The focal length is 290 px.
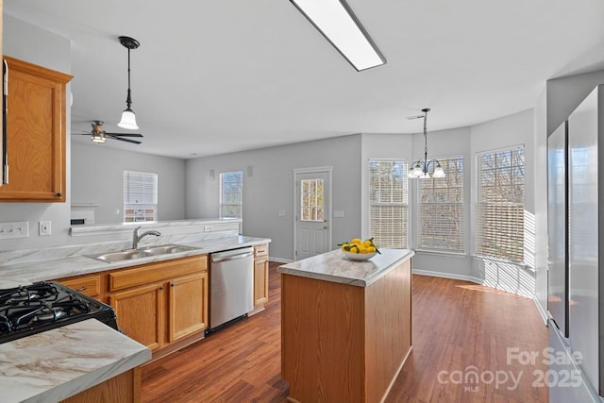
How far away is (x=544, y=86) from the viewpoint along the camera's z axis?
3365mm

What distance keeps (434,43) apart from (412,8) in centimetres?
58

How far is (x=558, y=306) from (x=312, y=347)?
143 centimetres

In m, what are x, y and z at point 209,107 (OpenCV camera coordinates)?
(-1.32, -1.34, 4.18)

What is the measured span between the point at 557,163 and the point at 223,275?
9.32 feet

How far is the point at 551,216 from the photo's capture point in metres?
1.83

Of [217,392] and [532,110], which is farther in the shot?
[532,110]

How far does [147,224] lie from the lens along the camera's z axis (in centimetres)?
321

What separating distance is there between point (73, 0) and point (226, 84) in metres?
1.58

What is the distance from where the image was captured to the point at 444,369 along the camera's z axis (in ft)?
7.98

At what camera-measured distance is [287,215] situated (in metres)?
6.59

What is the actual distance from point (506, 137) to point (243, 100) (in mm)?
3977

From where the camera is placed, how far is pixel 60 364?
831 millimetres

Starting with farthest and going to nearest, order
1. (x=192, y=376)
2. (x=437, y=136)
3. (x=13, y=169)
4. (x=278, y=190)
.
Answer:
(x=278, y=190) > (x=437, y=136) > (x=192, y=376) > (x=13, y=169)

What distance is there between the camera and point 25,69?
2012mm

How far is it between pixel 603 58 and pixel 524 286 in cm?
301

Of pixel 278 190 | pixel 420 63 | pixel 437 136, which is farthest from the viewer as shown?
pixel 278 190

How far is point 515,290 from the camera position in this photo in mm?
4398

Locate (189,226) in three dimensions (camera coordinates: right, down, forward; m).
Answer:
(-1.36, 0.30, 3.56)

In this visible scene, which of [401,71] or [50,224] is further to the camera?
[401,71]

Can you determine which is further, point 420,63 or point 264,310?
point 264,310

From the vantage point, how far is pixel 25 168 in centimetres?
202

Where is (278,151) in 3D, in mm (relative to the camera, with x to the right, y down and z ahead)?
(-531, -1148, 6754)
